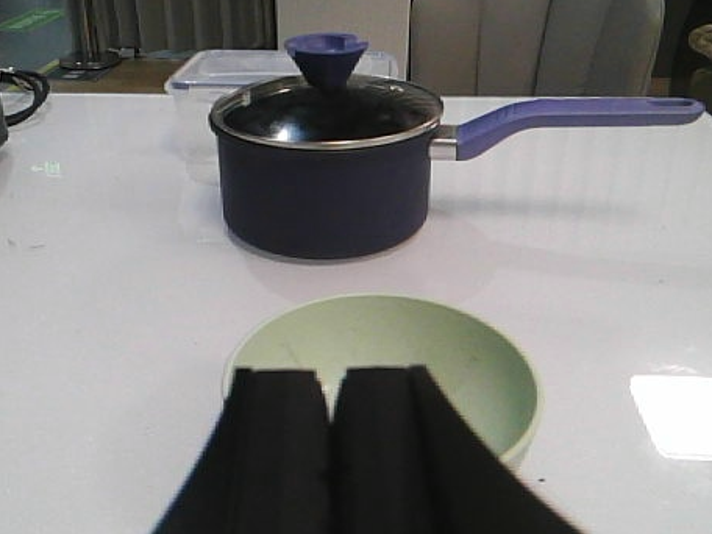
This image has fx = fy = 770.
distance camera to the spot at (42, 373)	0.425 metres
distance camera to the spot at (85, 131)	0.782 metres
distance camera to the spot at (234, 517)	0.081 metres
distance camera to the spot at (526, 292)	0.511 metres
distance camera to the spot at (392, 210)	0.542 metres
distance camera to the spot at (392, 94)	0.585 metres
